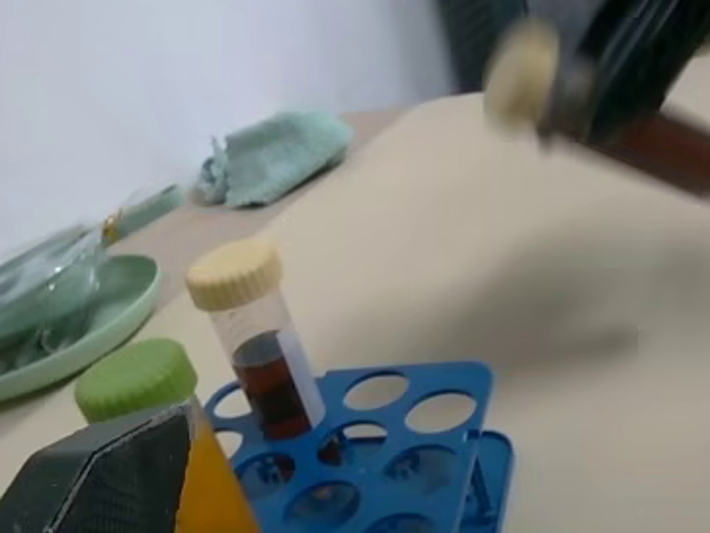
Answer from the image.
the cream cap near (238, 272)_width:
33 mm
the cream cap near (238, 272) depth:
264 mm
